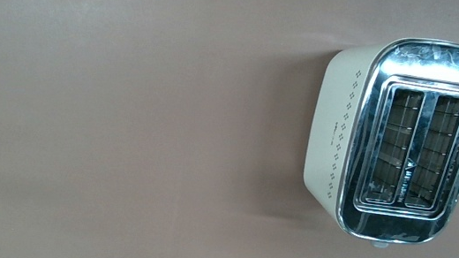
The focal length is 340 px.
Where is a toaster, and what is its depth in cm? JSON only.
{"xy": [402, 108], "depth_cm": 42.7}
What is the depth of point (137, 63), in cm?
54.6
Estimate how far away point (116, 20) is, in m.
0.529
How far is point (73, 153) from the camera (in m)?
0.581
